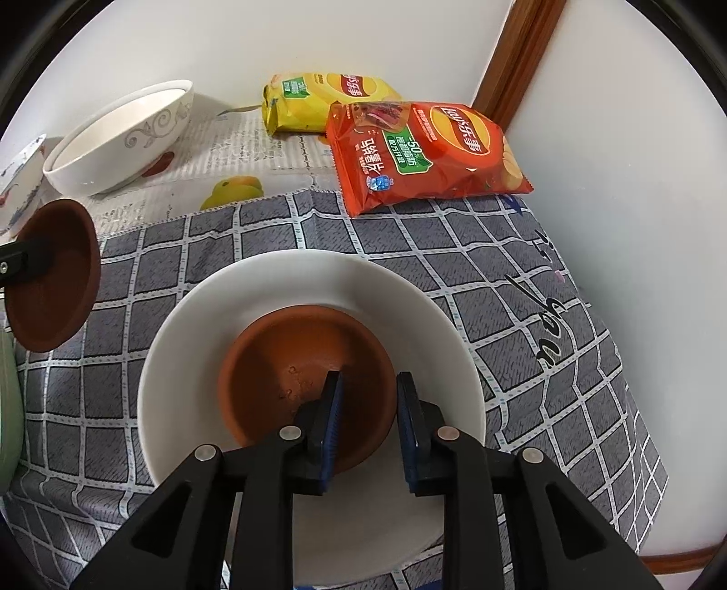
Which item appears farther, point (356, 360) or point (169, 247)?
point (169, 247)

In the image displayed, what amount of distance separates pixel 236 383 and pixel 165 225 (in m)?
0.15

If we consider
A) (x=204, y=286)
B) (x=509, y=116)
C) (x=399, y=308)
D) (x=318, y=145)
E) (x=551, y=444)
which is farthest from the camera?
(x=509, y=116)

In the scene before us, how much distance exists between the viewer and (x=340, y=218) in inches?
7.64

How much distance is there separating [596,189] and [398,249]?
322 millimetres

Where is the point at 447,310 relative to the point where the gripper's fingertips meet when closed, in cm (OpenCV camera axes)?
(4.8, -3.6, 4.2)

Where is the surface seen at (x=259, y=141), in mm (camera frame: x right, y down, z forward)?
(-115, -176, 239)

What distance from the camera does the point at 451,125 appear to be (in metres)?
0.20

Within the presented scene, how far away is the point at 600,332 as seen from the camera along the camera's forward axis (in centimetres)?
18.7

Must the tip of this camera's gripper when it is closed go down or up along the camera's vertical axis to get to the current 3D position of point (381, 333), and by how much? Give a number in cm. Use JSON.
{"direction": "up", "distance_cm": 2.6}

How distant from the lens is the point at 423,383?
0.11m

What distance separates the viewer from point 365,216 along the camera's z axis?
20.4 centimetres

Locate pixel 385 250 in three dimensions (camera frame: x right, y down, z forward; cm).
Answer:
(1.1, -4.1, 19.2)

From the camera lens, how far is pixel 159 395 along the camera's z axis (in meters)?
0.07

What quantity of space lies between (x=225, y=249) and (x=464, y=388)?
162 mm

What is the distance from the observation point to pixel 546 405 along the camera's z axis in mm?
157

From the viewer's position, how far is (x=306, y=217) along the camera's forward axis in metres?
0.18

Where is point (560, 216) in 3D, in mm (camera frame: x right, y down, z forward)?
(290, -142, 336)

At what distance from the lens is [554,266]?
0.770 feet

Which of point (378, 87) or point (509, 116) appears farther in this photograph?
point (509, 116)

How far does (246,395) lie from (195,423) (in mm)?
25

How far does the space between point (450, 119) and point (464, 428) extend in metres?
0.24

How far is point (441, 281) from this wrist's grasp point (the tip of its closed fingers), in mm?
90

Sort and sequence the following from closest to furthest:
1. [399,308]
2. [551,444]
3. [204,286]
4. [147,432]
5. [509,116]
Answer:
1. [147,432]
2. [204,286]
3. [399,308]
4. [551,444]
5. [509,116]

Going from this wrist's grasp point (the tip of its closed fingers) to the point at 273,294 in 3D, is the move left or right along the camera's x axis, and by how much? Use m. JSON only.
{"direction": "left", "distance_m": 0.041}

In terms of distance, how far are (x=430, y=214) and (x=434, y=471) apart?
0.678ft
